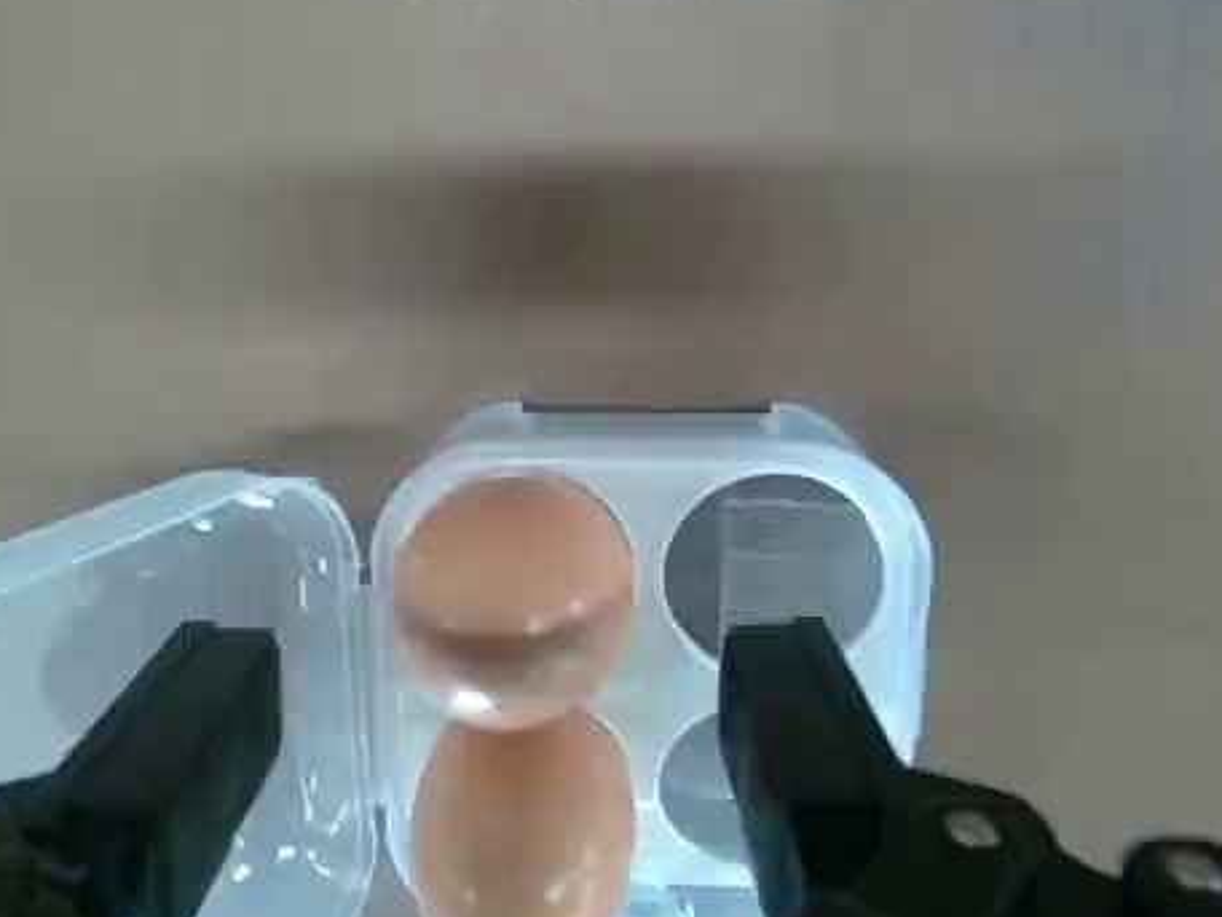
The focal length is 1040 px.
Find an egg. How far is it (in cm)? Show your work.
Pixel: (526, 813)
Edges: (414, 831), (633, 831)
Apparent size = 633 - 414 = 219 px
Real size ~ 4.0 cm
Distance = focal length * real size / apparent size = 1040 * 4.0 / 219 = 19.0 cm
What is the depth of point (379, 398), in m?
0.221
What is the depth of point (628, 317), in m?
0.215
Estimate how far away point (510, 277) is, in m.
0.215
